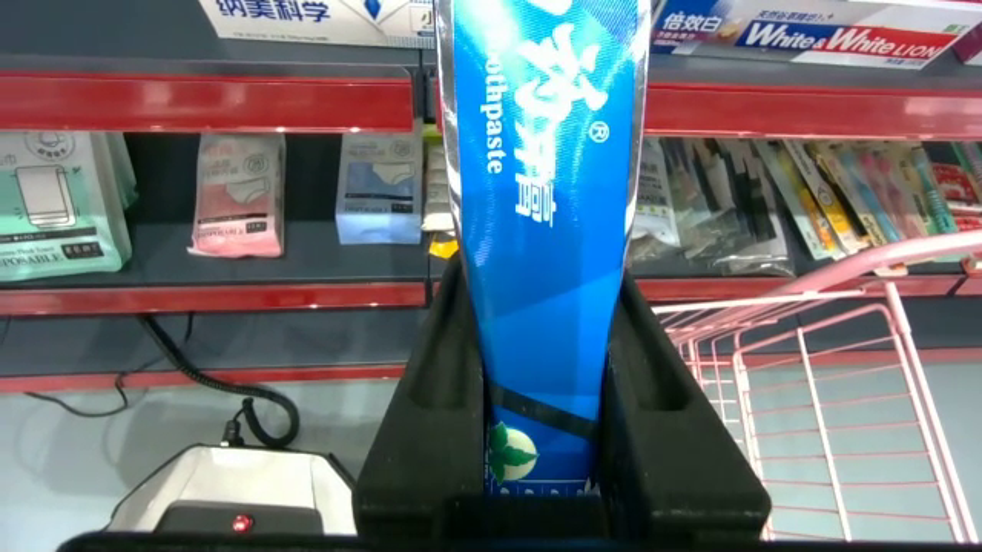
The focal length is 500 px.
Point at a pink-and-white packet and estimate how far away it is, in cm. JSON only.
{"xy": [240, 158], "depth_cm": 71.7}
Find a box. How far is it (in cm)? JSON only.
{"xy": [861, 32], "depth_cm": 34.7}
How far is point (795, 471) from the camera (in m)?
1.168
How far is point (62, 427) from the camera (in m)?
1.065
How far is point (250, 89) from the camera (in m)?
0.325
